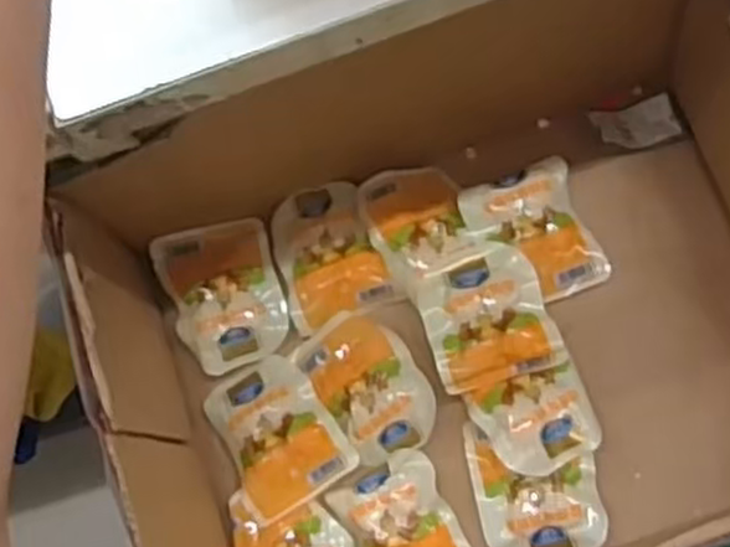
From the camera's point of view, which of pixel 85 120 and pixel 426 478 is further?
pixel 426 478

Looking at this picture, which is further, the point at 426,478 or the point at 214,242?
the point at 214,242

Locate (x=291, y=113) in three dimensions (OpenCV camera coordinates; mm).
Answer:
(-42, -91, 538)

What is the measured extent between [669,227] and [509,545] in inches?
8.79

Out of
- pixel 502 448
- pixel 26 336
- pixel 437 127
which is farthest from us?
pixel 437 127

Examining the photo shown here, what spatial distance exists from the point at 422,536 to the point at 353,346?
124 millimetres

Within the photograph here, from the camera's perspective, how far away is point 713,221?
1.860 feet

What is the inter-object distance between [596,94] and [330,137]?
7.00 inches

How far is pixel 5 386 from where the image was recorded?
0.252 meters

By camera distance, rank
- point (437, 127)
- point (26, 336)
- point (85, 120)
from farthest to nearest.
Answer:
point (437, 127) → point (85, 120) → point (26, 336)

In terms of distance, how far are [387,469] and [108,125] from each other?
268mm

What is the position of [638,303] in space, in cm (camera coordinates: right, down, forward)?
(17.2, 1.9, 56.3)

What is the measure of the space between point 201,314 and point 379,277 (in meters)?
0.115

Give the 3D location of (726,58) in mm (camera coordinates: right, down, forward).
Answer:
(190, -112, 482)

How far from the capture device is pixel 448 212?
1.893ft

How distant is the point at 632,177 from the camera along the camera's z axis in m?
0.582

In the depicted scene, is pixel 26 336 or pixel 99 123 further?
pixel 99 123

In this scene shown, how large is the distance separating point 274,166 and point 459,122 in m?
0.121

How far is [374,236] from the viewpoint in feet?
1.874

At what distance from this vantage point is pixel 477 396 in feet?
1.768

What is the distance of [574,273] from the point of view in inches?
22.10

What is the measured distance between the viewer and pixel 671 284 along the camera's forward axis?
0.563m

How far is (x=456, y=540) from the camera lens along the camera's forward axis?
1.751ft
